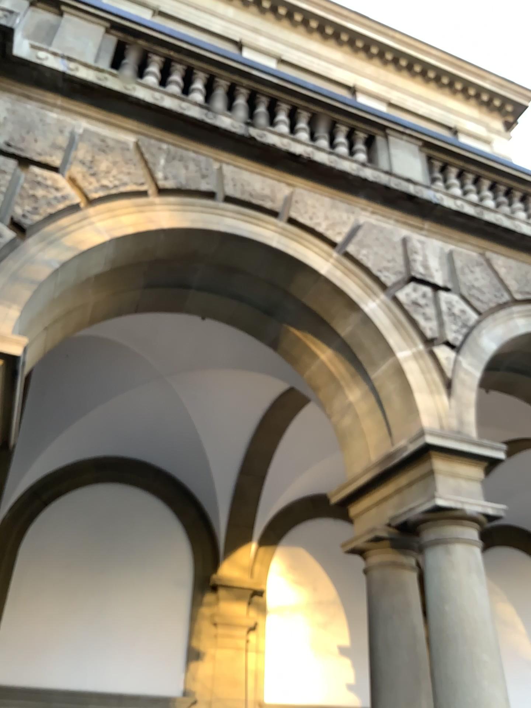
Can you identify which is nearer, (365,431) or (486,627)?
(486,627)

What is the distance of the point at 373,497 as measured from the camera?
427 cm

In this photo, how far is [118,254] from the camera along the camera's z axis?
388 centimetres

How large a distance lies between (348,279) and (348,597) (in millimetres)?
2238

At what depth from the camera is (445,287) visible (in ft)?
15.2

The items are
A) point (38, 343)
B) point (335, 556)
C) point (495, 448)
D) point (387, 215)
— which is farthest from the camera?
point (387, 215)

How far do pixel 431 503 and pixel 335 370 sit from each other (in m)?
1.44

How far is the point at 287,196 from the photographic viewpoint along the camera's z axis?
4480mm

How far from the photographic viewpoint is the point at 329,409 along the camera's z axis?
4961 mm

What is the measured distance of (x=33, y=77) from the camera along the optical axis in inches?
160

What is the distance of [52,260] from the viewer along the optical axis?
11.4ft

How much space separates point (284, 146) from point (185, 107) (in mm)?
802

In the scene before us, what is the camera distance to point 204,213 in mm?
4148

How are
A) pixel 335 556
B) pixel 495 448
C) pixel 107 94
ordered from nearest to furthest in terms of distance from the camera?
pixel 495 448
pixel 107 94
pixel 335 556

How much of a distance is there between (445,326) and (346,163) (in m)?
1.52

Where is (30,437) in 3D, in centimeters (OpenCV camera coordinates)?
(-165, 63, 419)

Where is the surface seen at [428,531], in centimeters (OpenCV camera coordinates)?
(99, 111, 359)

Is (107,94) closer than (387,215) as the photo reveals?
Yes

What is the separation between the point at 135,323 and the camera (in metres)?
4.84

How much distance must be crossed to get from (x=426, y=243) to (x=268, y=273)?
1350 millimetres

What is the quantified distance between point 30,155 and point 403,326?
108 inches

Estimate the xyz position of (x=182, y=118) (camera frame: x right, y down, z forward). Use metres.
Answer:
(-0.60, -1.67, 4.36)
